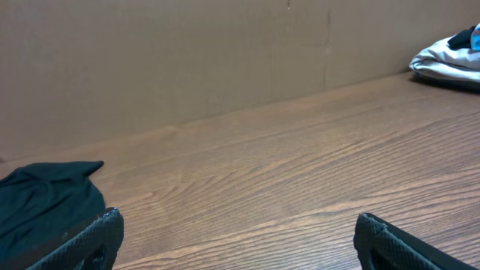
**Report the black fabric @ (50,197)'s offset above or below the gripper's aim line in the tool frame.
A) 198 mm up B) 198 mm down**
B

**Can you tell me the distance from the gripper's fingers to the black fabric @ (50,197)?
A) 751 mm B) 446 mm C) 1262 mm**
B

